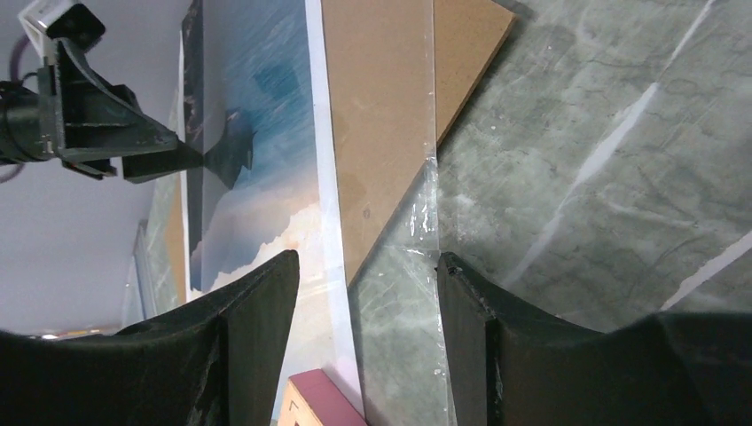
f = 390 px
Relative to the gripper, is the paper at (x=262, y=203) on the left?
Yes
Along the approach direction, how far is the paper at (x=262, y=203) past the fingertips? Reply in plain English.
The fingertips would draw level with the paper at (x=262, y=203) after a forward move of 9.8 cm.
